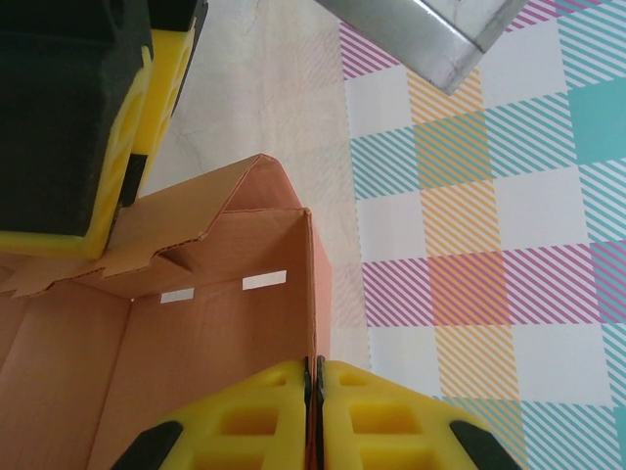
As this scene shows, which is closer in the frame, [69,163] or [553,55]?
[69,163]

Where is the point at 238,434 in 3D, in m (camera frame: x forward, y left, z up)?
(0.070, 0.013, -0.036)

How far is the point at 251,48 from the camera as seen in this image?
12.24 inches

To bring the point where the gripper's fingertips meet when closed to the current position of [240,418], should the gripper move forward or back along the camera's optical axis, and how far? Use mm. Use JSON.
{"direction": "back", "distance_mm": 23}

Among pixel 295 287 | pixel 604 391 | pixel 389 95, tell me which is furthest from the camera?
pixel 389 95

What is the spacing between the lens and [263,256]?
136 mm

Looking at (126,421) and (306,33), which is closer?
(126,421)

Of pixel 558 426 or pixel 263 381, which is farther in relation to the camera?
pixel 558 426

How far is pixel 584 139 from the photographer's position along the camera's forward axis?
1.408 feet

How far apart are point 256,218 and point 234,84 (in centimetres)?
19.5

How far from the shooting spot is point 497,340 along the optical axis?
457 millimetres

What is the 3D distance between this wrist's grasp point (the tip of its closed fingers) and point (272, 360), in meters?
0.041

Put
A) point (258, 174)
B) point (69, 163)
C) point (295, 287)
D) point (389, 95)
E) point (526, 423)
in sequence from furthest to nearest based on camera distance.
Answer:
point (389, 95) > point (526, 423) > point (295, 287) > point (258, 174) > point (69, 163)

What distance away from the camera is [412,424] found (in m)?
0.064

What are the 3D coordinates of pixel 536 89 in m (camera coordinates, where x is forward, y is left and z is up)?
(0.450, -0.270, 0.174)

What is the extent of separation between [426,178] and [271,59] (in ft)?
0.848

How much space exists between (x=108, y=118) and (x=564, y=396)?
525mm

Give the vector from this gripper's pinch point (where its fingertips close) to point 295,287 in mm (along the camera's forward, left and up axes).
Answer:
(42, 6, 17)

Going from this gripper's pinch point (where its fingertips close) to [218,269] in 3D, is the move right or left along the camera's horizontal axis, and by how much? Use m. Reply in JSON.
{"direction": "left", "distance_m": 0.035}

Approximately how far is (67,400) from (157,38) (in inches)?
5.13

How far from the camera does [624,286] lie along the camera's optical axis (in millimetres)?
410

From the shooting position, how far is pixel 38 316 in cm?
13.8

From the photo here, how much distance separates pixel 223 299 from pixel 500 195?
41.7cm

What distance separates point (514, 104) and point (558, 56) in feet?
0.225

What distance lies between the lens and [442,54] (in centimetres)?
7.5

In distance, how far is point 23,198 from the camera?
0.221 feet

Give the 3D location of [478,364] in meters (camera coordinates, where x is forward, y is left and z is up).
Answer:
(0.464, -0.207, -0.156)
